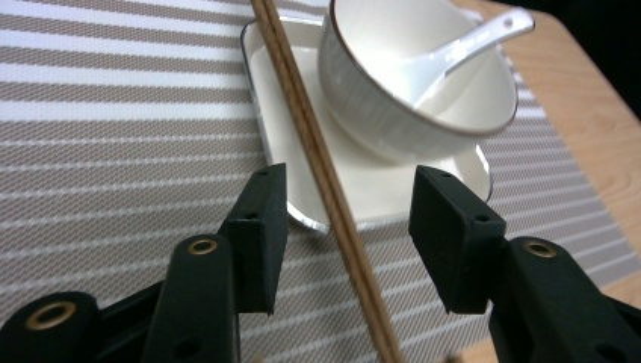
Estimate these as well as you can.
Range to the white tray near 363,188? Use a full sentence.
The depth of the white tray near 363,188 is 19.6 centimeters.
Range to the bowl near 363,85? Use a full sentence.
The depth of the bowl near 363,85 is 14.7 centimeters.
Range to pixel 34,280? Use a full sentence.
The depth of pixel 34,280 is 12.4 centimeters.
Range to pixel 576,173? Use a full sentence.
The depth of pixel 576,173 is 29.3 centimeters.
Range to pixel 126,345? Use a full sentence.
The depth of pixel 126,345 is 6.0 centimeters.
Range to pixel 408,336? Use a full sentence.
The depth of pixel 408,336 is 16.6 centimeters.
